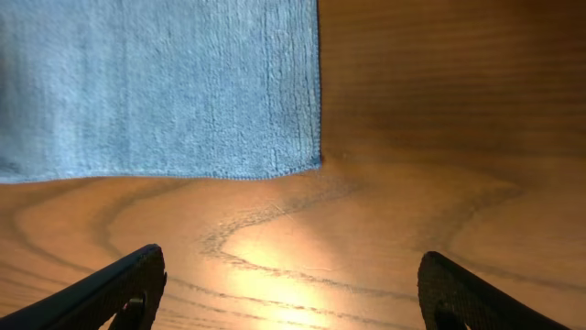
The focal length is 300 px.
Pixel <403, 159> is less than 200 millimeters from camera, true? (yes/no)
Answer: Yes.
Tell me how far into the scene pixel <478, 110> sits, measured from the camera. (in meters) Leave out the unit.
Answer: 0.160
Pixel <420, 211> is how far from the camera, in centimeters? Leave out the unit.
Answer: 16.8
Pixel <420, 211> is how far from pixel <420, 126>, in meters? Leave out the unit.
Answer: 0.048
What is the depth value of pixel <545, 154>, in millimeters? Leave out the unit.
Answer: 153
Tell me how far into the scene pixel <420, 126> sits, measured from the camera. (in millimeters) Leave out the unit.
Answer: 168
